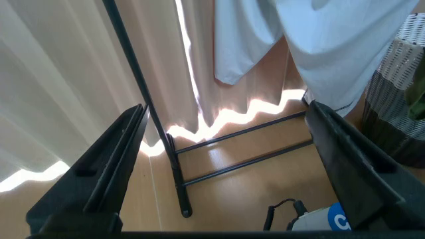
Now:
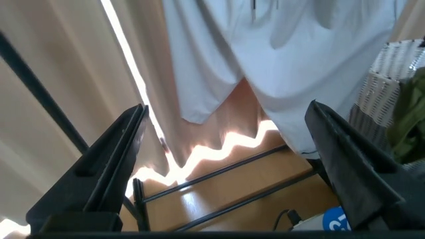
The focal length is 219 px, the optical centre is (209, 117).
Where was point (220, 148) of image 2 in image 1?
[245, 112]
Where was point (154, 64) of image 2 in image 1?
[200, 24]
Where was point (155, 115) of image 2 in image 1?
[194, 75]
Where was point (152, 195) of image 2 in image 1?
[183, 148]
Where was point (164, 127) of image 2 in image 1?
[200, 87]
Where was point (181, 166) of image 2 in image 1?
[209, 125]
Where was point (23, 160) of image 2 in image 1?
[82, 106]
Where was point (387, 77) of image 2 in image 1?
[412, 43]
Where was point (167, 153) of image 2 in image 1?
[198, 112]
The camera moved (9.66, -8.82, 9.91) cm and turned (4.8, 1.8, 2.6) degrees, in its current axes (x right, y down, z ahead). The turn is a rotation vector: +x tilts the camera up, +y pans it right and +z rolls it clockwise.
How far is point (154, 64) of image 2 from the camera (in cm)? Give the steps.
In image 1: (200, 24)
Lens distortion: small
Without the rotation = (200, 24) rotated by (-4.8, -1.8, -2.6) degrees = (190, 45)
Shift in x = 190 - 154 = 36 px
Pixels from centre = 190 - 209 = -19 px
Depth = (focal length * move right - pixels from centre * move ahead) / shift = (219 * 9.66 - (-19) * 9.91) / 36 = (2115.54 - (-188.29)) / 36 = 2303.83 / 36 = 64.0 cm
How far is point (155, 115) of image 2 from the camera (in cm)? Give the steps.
In image 1: (194, 75)
Lens distortion: small
Without the rotation = (194, 75) rotated by (-4.8, -1.8, -2.6) degrees = (186, 95)
Shift in x = 186 - 155 = 31 px
Pixels from centre = 186 - 209 = -23 px
Depth = (focal length * move right - pixels from centre * move ahead) / shift = (219 * 9.66 - (-23) * 9.91) / 31 = (2115.54 - (-227.93)) / 31 = 2343.47 / 31 = 75.6 cm
